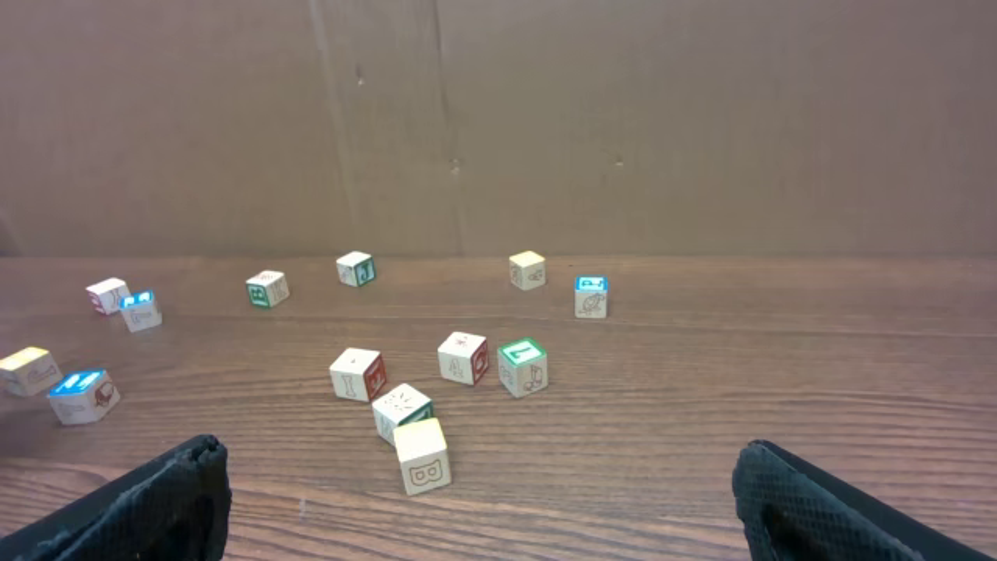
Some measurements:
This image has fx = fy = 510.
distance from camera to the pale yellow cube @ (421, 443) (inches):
12.3
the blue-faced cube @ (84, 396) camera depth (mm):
392
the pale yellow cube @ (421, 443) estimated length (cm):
4.1
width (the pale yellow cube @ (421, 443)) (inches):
1.1
